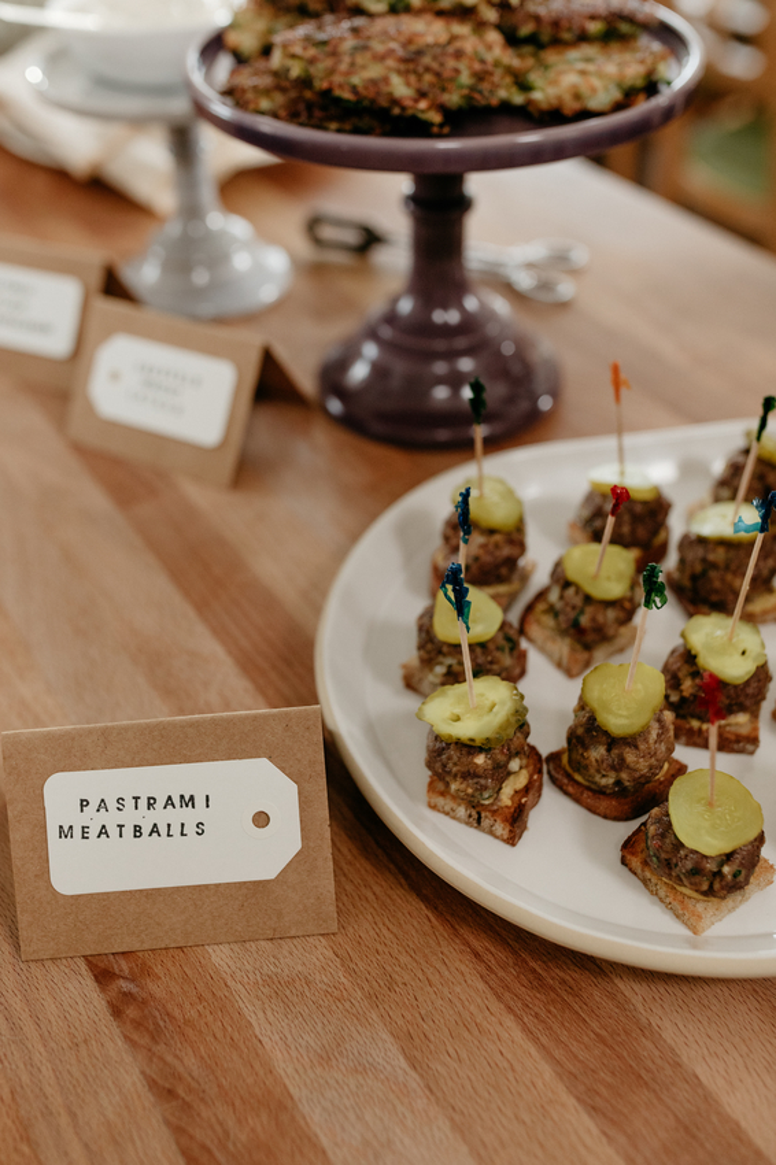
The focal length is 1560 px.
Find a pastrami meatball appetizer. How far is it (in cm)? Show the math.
Pixel: (481, 758)
Opposite edges: (464, 684), (507, 844)
Apparent size = sqrt((507 - 464)^2 + (844 - 684)^2) = 166 px
True size: about 5.5 cm
Distance from the camera = focal length * true size / apparent size = 1560 * 5.5 / 166 = 51.7 cm
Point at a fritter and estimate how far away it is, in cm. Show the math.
Pixel: (402, 63)
Opposite edges: (273, 52), (520, 71)
Apparent size = sqrt((520 - 273)^2 + (71 - 52)^2) = 248 px
True size: about 9.5 cm
Distance from the camera = focal length * true size / apparent size = 1560 * 9.5 / 248 = 59.8 cm
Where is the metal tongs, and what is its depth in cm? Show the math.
Pixel: (477, 256)
Opposite edges: (307, 226), (579, 270)
Apparent size = sqrt((579 - 307)^2 + (270 - 226)^2) = 276 px
True size: about 14.6 cm
Distance from the camera = focal length * true size / apparent size = 1560 * 14.6 / 276 = 82.5 cm
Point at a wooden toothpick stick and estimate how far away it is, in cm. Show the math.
Pixel: (462, 613)
Opposite edges: (451, 562), (475, 706)
Apparent size = sqrt((475 - 451)^2 + (706 - 562)^2) = 146 px
True size: about 4.6 cm
Distance from the camera = focal length * true size / apparent size = 1560 * 4.6 / 146 = 49.2 cm
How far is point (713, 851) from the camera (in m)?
0.482
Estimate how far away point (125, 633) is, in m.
0.616
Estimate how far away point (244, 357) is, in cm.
65.2
